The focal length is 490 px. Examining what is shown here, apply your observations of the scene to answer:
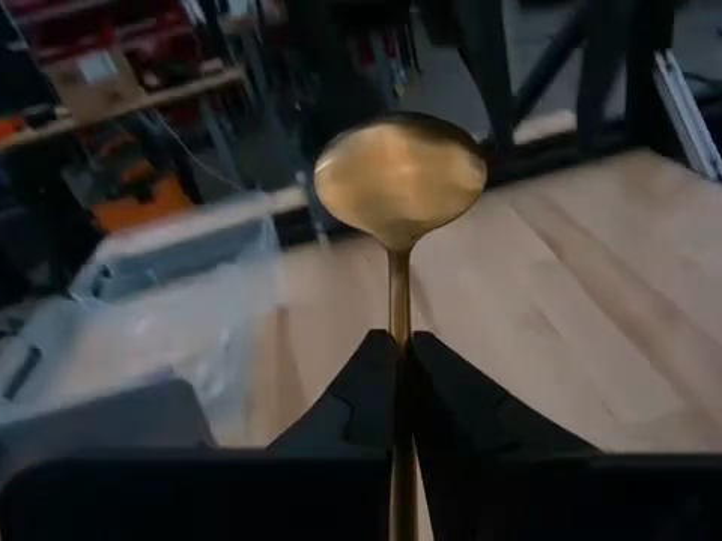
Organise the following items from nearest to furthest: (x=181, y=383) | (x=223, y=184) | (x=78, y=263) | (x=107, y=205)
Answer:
1. (x=181, y=383)
2. (x=107, y=205)
3. (x=78, y=263)
4. (x=223, y=184)

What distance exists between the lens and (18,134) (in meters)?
2.40

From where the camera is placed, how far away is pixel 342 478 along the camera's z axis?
0.03 meters

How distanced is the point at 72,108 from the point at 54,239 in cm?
66.6

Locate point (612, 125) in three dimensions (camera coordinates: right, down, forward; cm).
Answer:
(32.4, -18.6, 62.1)

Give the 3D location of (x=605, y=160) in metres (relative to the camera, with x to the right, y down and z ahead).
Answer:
(0.303, -0.137, 0.600)

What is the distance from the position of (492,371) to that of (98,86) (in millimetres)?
2581

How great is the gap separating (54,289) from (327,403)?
3043mm

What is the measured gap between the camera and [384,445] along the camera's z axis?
0.06m

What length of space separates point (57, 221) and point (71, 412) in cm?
261.3

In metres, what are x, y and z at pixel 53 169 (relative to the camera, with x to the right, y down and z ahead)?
(-1.741, -0.574, 2.747)

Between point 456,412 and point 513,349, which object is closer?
point 456,412

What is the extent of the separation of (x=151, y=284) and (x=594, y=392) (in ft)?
1.57

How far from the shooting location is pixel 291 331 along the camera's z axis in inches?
18.34

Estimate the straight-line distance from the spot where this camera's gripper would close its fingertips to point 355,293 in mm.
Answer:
384

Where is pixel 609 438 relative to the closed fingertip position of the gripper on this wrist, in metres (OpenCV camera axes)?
(0.145, 0.085, 0.191)

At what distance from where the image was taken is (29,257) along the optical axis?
253.4 centimetres

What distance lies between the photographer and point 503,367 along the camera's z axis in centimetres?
36.8

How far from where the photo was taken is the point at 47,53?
319.3 centimetres

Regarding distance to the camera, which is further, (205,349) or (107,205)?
(107,205)

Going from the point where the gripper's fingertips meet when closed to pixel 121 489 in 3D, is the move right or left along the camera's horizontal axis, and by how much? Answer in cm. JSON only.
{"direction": "left", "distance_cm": 2.8}

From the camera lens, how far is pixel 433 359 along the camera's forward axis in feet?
0.29

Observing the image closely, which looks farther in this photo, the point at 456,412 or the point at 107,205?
the point at 107,205

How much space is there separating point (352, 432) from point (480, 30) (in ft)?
0.47

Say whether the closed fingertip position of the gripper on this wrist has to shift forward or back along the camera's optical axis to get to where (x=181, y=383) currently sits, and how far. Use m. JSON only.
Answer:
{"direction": "forward", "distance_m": 0.204}

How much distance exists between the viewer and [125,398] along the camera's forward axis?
320mm

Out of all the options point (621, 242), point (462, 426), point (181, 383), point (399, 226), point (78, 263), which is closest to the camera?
point (462, 426)
